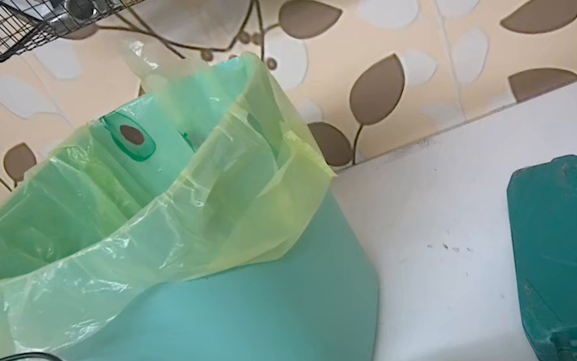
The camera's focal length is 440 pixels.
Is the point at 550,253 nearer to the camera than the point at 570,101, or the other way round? The point at 550,253
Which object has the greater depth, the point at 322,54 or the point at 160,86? The point at 322,54
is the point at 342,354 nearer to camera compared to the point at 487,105 Yep
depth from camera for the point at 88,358 ~311 millimeters
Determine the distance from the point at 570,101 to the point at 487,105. ~125 millimeters
